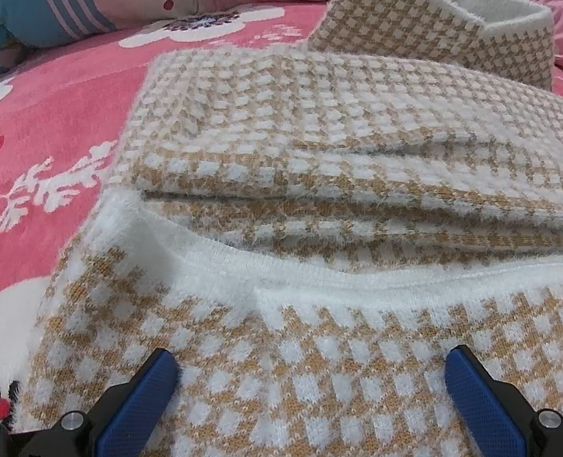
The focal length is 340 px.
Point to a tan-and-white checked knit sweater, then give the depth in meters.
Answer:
(336, 435), 0.079 meters

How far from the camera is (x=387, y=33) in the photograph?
0.725ft

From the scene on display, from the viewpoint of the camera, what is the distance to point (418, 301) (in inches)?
4.07

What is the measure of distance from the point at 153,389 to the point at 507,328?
11.5 centimetres

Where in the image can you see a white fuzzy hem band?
(364, 280)

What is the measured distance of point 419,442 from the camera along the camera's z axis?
0.076m

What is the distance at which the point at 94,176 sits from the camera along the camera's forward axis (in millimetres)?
178

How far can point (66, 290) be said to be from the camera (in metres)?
0.092

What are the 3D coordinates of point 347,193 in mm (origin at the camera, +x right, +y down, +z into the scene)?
(24, -14, 124)

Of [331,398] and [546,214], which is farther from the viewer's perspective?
[546,214]

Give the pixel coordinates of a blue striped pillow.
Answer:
[19,15]

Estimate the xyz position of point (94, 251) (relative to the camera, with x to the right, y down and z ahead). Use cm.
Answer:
(-6.3, 0.6, 10.0)

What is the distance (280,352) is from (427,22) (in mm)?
256

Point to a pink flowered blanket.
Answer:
(9, 184)

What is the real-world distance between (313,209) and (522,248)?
0.093 m

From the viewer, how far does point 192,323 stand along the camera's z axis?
10.4 centimetres

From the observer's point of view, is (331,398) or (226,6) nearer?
(331,398)

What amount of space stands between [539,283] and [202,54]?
0.793 feet

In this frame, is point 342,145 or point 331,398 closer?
point 331,398

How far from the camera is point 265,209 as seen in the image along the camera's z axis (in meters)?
0.131

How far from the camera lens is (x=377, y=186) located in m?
0.121
